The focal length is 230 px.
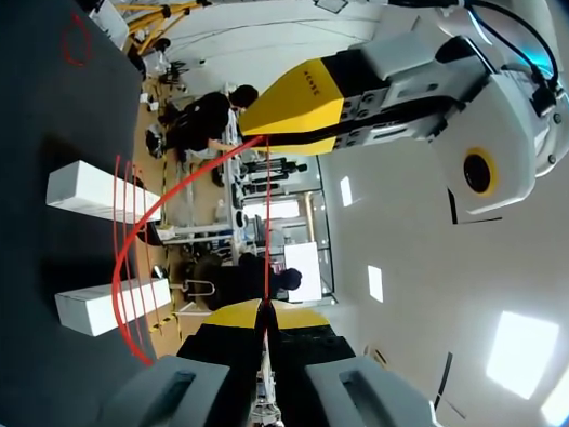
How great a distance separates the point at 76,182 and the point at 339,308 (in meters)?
5.08

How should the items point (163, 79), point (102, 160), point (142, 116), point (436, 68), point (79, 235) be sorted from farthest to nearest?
point (163, 79) > point (142, 116) > point (102, 160) > point (79, 235) > point (436, 68)

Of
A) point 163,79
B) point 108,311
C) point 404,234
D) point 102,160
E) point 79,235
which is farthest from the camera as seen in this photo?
point 404,234

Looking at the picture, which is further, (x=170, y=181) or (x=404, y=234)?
(x=404, y=234)

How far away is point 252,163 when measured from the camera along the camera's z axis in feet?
13.68

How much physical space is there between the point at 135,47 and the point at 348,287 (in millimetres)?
5807

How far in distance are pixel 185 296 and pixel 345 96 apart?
266.5cm

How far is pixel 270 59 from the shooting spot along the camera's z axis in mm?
2539

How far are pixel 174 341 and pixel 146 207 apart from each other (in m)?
2.02

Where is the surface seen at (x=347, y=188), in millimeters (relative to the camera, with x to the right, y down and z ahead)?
(1383, -530, 4824)

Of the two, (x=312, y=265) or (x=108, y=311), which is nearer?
(x=108, y=311)

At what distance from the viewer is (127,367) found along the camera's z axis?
365mm

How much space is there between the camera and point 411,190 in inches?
92.11

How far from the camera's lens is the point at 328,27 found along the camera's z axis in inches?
78.31

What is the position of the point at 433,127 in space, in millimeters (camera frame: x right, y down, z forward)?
(105, -58, 125)

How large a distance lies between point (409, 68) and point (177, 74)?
3177 millimetres

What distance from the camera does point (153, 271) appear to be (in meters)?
1.74

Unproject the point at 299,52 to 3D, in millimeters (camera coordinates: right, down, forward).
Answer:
(234, -2098, 2445)

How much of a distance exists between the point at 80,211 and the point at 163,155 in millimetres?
2094

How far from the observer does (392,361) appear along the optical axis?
2730mm

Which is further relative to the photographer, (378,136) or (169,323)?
(169,323)

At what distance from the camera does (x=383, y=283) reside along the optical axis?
3311 millimetres

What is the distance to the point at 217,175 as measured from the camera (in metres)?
4.09
